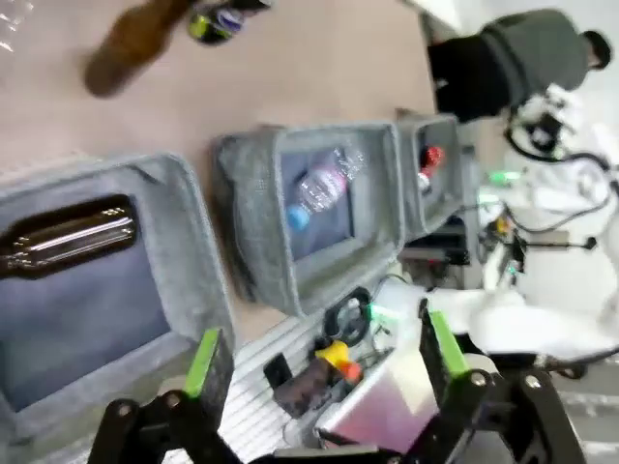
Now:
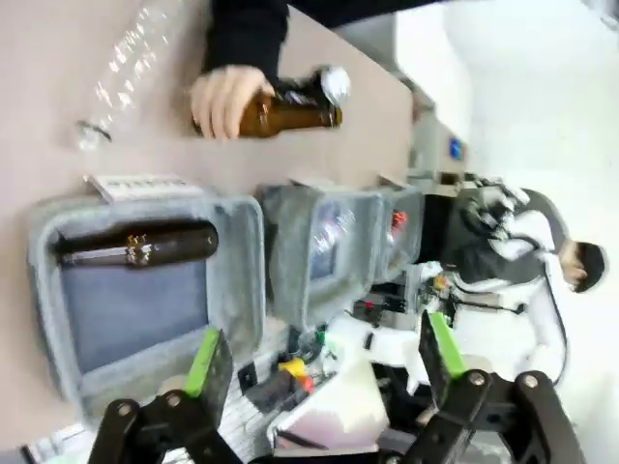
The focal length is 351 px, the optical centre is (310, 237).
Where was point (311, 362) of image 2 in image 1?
[360, 342]
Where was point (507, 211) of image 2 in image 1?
[561, 124]
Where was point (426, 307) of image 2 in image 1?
[492, 256]
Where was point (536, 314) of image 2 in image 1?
[614, 247]
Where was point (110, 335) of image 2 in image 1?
[37, 361]
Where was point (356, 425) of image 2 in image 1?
[424, 407]
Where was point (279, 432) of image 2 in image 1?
[322, 434]
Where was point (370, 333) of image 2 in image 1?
[424, 300]
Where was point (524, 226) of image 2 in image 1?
[585, 140]
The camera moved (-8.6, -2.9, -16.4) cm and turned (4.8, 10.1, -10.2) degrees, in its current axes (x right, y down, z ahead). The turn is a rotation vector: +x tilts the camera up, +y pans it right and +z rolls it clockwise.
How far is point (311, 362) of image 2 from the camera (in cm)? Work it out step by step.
In image 1: (360, 342)
Lens distortion: small
With the camera's turn undone = (360, 342) rotated by (-4.8, -10.1, 10.2) degrees = (276, 376)
Shift in x = 276 − 311 = -35 px
Pixels from centre = 276 − 310 = -34 px
Depth = (focal length × move right − pixels from centre × move ahead) / shift = (351 × (-8.6) − (-34) × (-16.4)) / (-35) = (-3018.6 − 557.6) / (-35) = -3576.2 / (-35) = 102.2 cm
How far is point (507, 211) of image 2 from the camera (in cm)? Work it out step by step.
In image 1: (561, 124)
Lens distortion: too large to triangulate
Depth ≈ 85.0 cm
